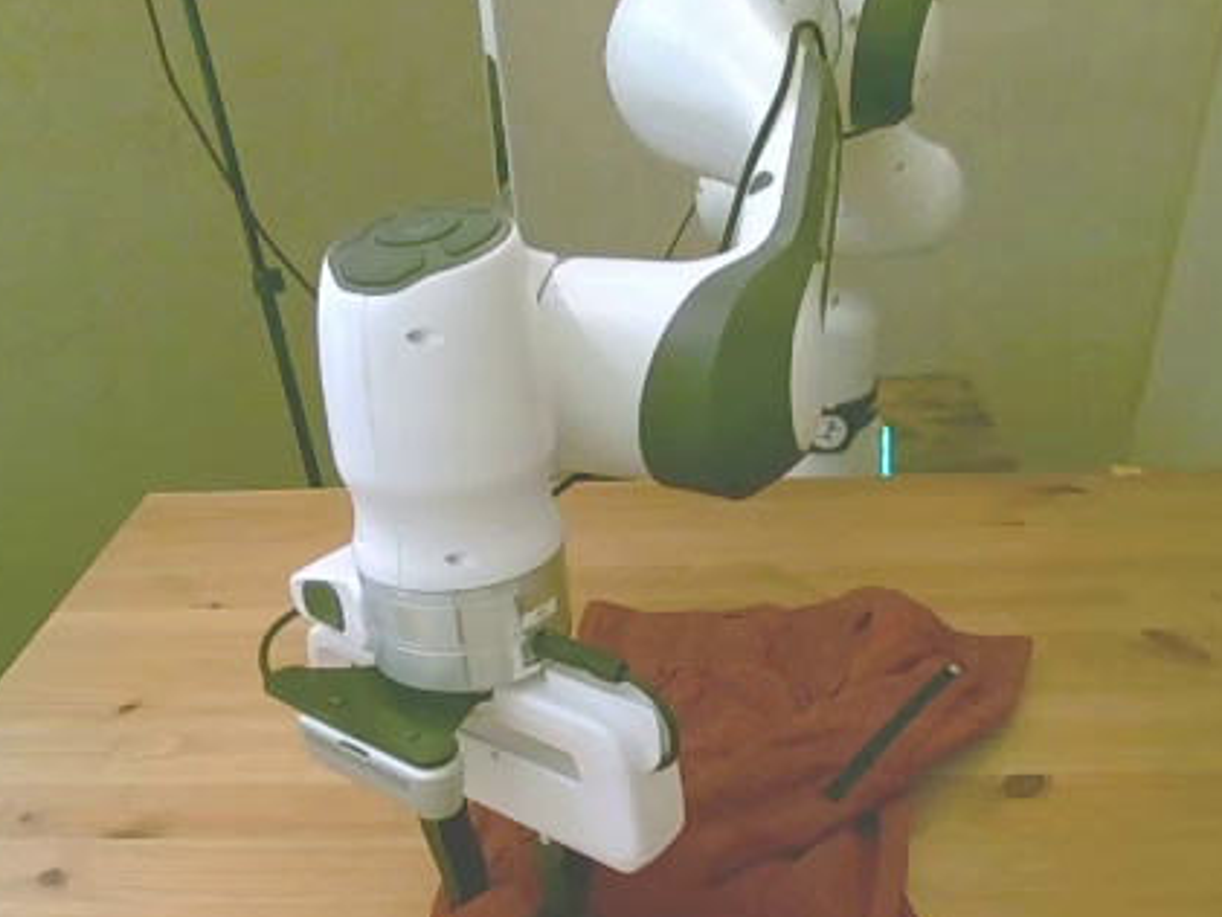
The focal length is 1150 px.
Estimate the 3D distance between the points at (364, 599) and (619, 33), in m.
0.336
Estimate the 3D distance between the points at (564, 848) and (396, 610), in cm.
13.4
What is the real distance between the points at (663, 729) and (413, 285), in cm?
19.1
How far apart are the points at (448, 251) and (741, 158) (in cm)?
23.3
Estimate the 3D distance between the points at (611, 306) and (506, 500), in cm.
9.5
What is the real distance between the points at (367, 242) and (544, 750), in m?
0.211
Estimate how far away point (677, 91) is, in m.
0.584
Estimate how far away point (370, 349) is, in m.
0.404
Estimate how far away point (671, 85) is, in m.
0.585
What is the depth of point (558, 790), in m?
0.477
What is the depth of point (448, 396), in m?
0.408
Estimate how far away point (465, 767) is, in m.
0.515
